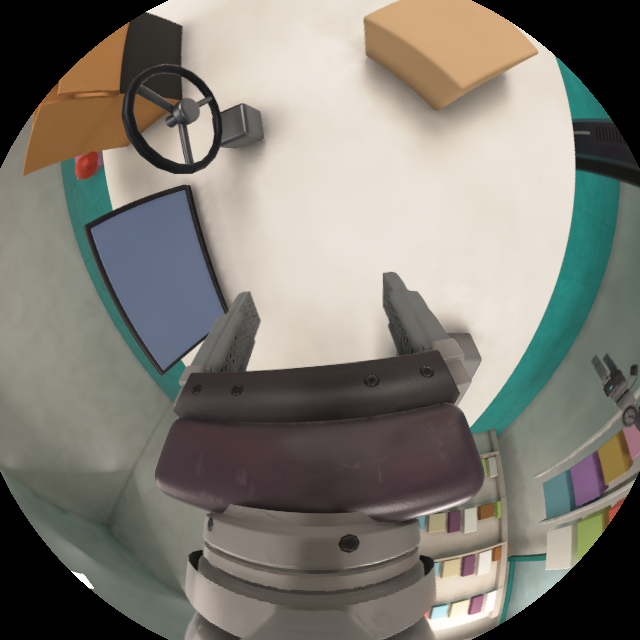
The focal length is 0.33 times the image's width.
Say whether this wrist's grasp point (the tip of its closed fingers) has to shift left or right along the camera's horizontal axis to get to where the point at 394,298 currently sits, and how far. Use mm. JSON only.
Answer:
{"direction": "right", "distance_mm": 43}

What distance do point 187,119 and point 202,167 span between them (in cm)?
5.3

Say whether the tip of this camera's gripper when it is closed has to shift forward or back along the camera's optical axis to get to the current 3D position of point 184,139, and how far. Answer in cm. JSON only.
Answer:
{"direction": "back", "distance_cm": 4.2}

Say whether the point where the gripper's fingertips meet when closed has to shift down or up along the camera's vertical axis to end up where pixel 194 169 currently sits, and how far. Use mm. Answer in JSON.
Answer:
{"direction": "up", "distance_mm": 118}

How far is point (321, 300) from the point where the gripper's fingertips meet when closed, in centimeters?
19.4

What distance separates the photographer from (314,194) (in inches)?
9.72

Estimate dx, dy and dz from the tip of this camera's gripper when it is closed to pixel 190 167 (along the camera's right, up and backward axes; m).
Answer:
(-0.111, 0.116, 0.025)

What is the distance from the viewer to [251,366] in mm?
500

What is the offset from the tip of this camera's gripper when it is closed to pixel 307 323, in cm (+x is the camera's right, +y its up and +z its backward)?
(-2.0, -2.2, -22.8)

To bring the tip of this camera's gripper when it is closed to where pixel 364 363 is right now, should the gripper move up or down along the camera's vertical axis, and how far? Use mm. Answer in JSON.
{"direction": "down", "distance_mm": 30}

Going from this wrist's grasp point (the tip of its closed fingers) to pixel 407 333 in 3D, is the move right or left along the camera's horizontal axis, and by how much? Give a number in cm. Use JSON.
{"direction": "right", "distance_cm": 4.2}

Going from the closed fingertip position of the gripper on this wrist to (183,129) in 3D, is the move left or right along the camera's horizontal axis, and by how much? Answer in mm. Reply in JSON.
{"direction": "left", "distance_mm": 117}

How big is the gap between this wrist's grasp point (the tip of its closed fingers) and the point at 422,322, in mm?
81

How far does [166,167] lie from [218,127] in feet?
0.314

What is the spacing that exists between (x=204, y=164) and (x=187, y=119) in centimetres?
5.1

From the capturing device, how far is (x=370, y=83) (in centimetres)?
13.7

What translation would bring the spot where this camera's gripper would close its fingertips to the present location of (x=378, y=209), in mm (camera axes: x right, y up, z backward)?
(77, 127, -90)

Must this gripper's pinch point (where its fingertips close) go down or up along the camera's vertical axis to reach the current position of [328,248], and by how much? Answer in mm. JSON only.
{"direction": "up", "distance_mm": 85}

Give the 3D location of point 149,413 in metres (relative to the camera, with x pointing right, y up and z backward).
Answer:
(-3.095, -1.697, -2.739)

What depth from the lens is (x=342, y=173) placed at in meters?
0.223
